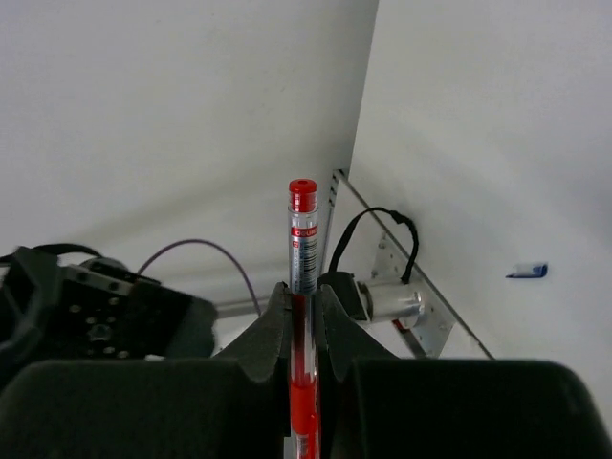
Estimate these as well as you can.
What's the camera's distance to the spot at 253,265, in cm? Round it. Say it as you would aloud.

ninety-two centimetres

Tell me the distance from the camera to the spot at 594,273. Answer in cm. Round it. Say it as you would aloud.

thirty-one centimetres

what is distance between the spot at 49,146 and the spot at 253,265
Answer in cm. Round it. Say it as you would aloud.

forty-eight centimetres

how far is the spot at 462,176 from the spot at 356,331 in real life
Answer in cm. Round it. Say it as you would aloud.

forty centimetres

How far do you reckon the spot at 16,161 is from the spot at 594,273, in cm? Round it. Say it as you would aloud.

eighty-one centimetres

How far away from the viewer does the spot at 49,146 sit, in cm? Round it. Say it as you would aloud.

sixty-three centimetres

